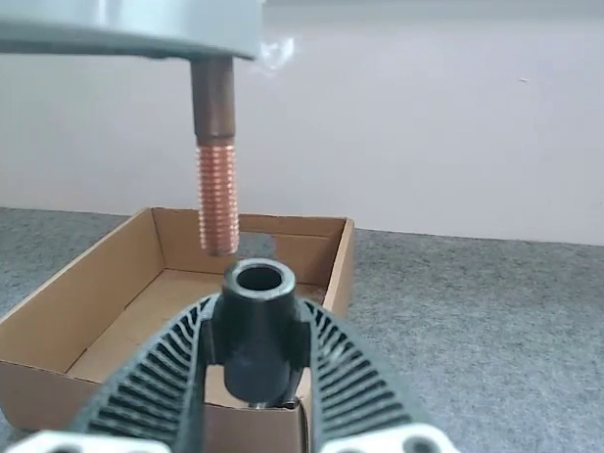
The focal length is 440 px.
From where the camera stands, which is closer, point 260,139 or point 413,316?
point 413,316

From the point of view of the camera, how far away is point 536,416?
258 millimetres

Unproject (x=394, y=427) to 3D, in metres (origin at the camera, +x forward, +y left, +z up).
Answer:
(0.078, -0.016, -0.035)

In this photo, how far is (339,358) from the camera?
0.314ft

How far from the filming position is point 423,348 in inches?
12.17

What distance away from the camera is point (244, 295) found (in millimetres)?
104

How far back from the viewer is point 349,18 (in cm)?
37.8

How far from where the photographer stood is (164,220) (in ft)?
1.33

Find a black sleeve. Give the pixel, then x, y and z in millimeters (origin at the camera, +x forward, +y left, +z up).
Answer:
[255,325], at (107, 11, -24)

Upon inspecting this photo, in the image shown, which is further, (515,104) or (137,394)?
(515,104)

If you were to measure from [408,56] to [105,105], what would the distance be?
322 mm

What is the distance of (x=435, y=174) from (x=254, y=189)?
0.19 meters

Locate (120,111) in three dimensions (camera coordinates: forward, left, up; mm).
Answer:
(483, 195, 125)

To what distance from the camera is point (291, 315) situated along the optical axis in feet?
0.36

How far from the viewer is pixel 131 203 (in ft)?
1.78

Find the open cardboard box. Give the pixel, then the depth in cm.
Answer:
(108, 295), 34.3 cm

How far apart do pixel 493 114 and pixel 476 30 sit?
0.07 m

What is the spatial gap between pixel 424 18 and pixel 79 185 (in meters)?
0.43

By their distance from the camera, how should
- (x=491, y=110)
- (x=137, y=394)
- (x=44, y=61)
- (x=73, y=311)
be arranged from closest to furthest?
(x=137, y=394) → (x=73, y=311) → (x=491, y=110) → (x=44, y=61)
